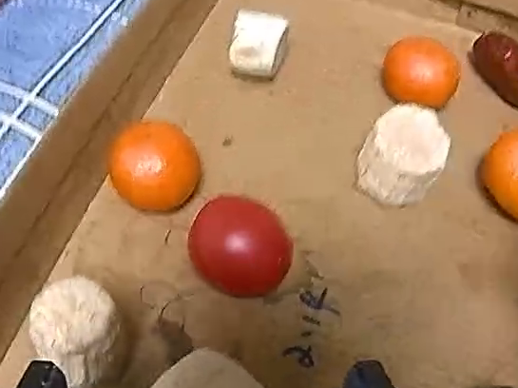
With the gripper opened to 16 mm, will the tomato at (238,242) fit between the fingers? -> no
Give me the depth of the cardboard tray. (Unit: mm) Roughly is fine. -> I'd estimate 187 mm.
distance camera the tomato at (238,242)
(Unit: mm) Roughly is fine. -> Around 171 mm.
